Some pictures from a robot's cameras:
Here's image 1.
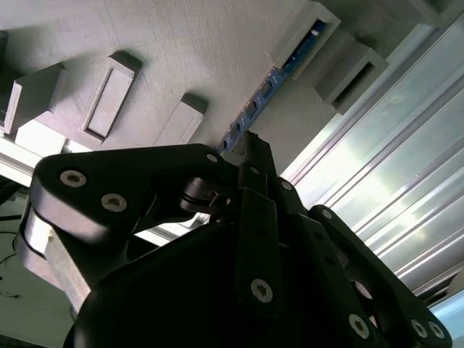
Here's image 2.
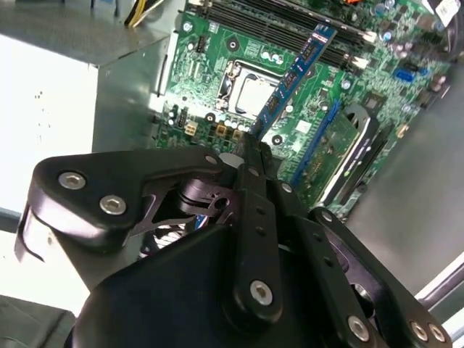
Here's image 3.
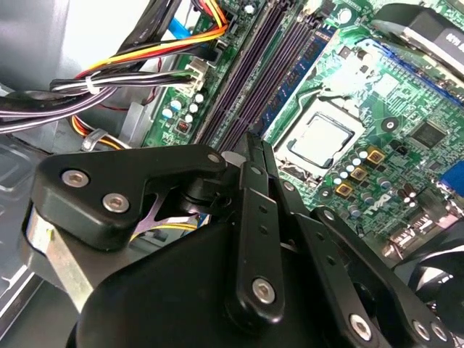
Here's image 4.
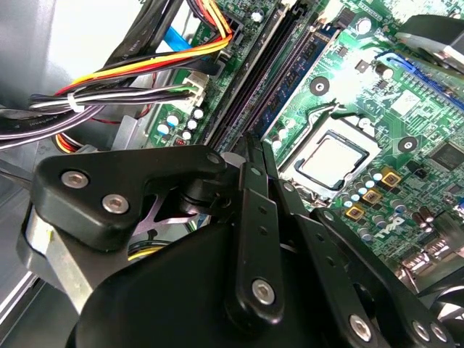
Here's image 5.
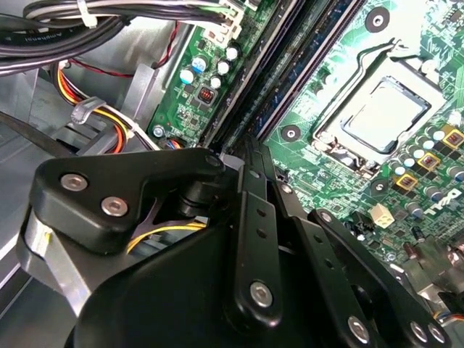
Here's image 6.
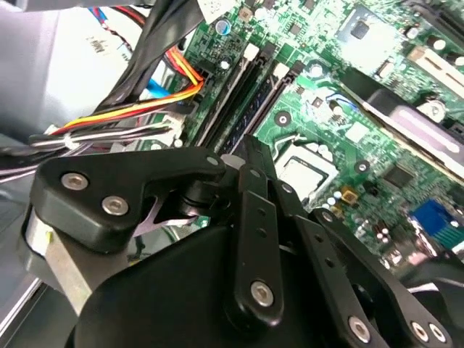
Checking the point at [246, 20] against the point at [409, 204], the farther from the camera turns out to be the point at [409, 204].
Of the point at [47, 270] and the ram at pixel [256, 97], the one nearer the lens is the point at [47, 270].
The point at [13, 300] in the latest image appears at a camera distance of 14.6 cm.
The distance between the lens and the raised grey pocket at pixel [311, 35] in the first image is 14.2 cm.
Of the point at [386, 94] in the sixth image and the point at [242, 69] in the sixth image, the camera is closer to the point at [386, 94] in the sixth image.
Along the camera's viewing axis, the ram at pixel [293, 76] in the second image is 17.4 cm out.
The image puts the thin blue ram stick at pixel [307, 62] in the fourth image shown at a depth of 16.9 cm.
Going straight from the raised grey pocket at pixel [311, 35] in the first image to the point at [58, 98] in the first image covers 16.1 cm.
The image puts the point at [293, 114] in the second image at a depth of 29.5 cm.
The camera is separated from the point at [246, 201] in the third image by 9.5 cm.
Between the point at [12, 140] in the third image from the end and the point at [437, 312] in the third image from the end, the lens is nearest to the point at [12, 140] in the third image from the end.
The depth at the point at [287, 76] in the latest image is 17.8 cm.
